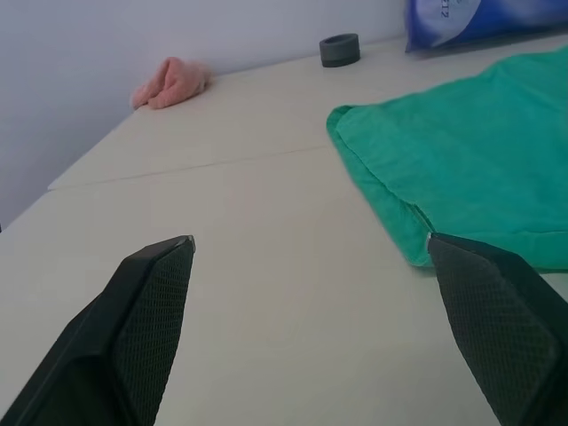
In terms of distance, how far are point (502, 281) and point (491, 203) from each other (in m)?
0.16

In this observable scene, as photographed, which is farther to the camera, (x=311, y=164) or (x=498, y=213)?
(x=311, y=164)

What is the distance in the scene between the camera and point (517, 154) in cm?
24.0

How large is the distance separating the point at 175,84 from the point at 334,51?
264 mm

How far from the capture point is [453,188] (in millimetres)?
228

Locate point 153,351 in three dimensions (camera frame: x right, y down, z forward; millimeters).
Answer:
(-27, 28, 71)

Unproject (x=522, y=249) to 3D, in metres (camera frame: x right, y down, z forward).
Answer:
(0.121, 0.018, 0.175)

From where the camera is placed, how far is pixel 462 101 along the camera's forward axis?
0.33 metres

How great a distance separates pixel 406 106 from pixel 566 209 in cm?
19.4

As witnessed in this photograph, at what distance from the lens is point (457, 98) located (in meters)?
0.33

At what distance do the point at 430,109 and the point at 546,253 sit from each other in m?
0.20

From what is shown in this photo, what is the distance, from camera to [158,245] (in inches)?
3.49

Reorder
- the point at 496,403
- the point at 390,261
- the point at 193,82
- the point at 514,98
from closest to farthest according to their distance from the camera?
the point at 496,403 < the point at 390,261 < the point at 514,98 < the point at 193,82

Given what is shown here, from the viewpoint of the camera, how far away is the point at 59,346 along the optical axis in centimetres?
6.0

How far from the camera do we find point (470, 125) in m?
0.29

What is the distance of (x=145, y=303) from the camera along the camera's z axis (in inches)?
2.70

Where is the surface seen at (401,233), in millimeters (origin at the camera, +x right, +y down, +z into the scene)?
(71, 12, 210)

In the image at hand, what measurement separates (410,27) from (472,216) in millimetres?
365

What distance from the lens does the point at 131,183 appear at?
14.94 inches

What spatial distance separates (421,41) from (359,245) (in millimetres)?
378

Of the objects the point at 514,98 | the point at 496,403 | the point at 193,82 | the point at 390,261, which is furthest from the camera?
the point at 193,82

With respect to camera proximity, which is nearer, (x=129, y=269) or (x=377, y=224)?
(x=129, y=269)

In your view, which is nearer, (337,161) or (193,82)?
(337,161)
